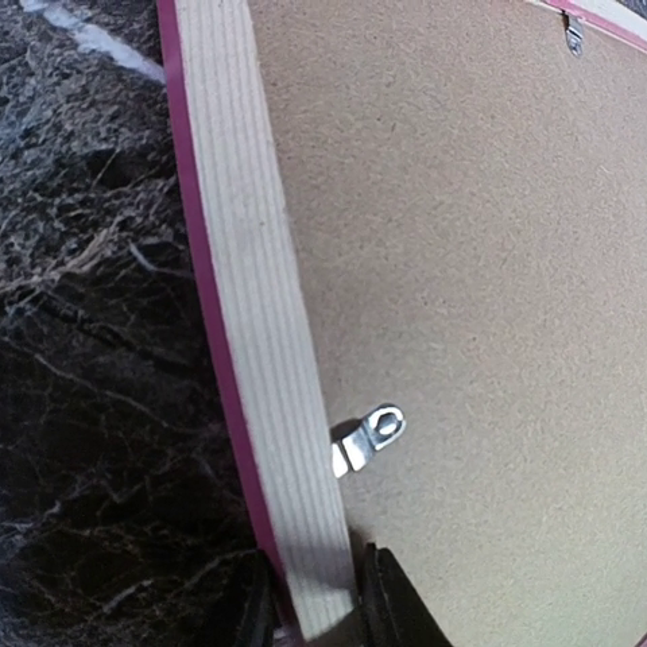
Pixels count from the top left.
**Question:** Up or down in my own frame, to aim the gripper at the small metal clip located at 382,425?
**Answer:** up

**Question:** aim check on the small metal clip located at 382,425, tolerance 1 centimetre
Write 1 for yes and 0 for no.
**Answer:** 0

